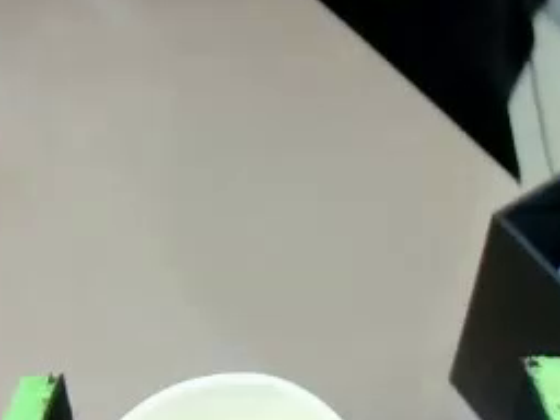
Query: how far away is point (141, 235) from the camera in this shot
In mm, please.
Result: The camera is separated from point (141, 235) by 495 millimetres.
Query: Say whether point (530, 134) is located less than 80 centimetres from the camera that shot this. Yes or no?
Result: no
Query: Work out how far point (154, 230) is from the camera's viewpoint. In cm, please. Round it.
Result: Point (154, 230) lies at roughly 50 centimetres from the camera.
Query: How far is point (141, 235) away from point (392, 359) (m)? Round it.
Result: The distance of point (141, 235) from point (392, 359) is about 0.17 metres.
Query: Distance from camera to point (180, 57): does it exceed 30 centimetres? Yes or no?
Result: yes
